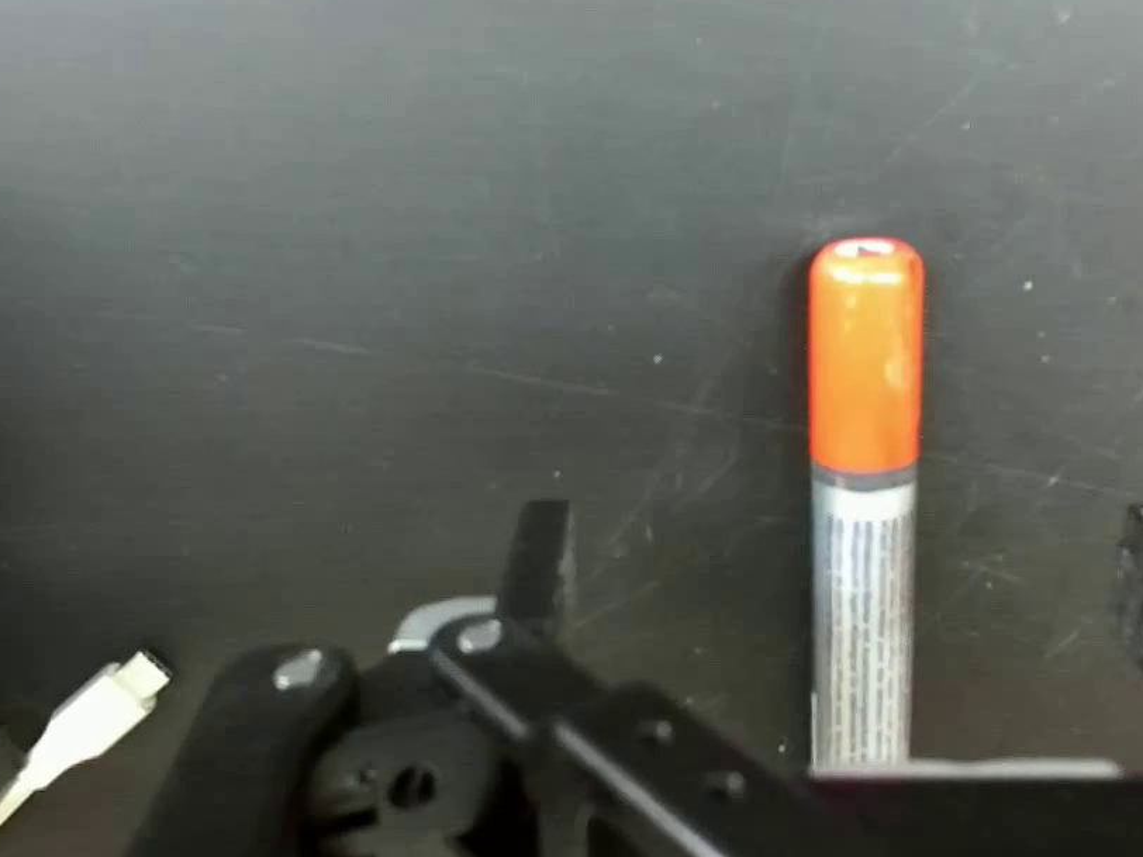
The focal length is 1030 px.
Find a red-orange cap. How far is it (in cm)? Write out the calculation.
Pixel: (869, 268)
Endpoints: (865, 238), (865, 473)
Span in pixels = 473 - 238 = 235 px
Physical span ~ 3.8 cm
Distance = focal length * physical span / span in pixels = 1030 * 3.8 / 235 = 16.7 cm
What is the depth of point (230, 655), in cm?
19.8
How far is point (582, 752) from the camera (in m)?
0.089
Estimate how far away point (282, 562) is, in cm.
19.1
